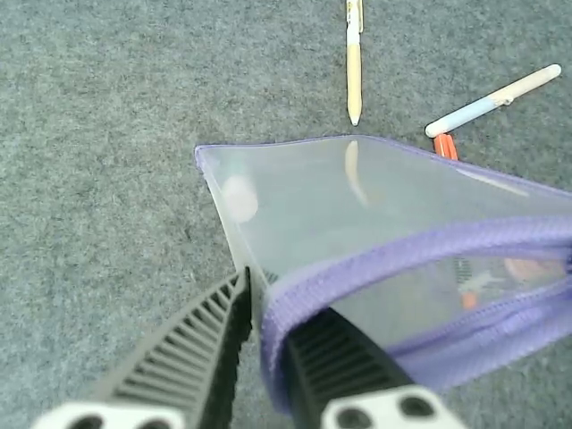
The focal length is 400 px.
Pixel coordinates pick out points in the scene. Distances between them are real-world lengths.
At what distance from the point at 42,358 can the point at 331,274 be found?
229mm

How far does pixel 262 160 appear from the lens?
261 mm

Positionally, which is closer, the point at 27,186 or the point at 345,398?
the point at 345,398

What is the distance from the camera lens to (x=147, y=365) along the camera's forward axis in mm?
89

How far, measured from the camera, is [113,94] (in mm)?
294

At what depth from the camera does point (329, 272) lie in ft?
0.32

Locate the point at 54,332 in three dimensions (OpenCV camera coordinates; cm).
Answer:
(-14.2, 7.2, 25.0)

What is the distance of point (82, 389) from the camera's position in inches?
9.62

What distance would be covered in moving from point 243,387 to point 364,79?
0.25 meters

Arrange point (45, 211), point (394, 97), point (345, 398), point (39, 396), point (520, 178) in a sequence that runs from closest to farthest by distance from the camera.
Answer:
1. point (345, 398)
2. point (39, 396)
3. point (45, 211)
4. point (520, 178)
5. point (394, 97)

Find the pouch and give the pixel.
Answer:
(357, 215)

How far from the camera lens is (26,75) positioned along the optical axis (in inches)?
11.37

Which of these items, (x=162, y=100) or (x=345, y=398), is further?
(x=162, y=100)

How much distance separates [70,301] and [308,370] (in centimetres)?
21.9

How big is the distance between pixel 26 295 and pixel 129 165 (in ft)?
0.34

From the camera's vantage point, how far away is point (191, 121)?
0.977 ft

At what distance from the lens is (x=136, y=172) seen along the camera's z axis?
282mm

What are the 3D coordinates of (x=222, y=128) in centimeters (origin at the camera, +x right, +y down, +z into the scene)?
(-4.6, -6.4, 30.0)
